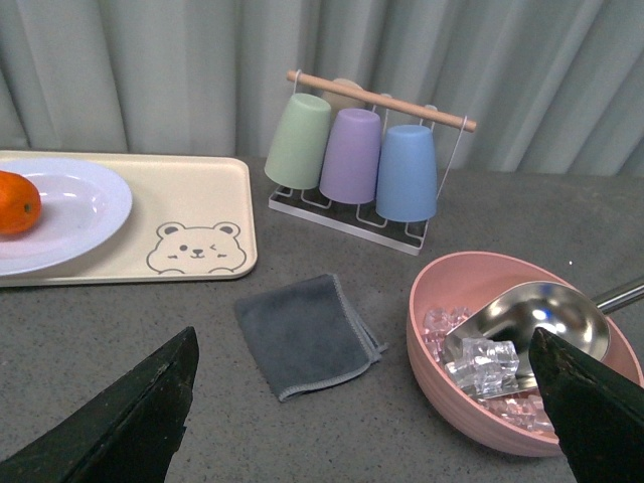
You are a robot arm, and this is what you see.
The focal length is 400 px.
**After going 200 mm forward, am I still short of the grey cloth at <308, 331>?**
Yes

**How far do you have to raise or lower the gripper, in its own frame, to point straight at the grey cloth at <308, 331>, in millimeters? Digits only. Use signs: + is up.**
-217

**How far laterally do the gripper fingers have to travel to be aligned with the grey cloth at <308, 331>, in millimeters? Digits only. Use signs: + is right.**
-24

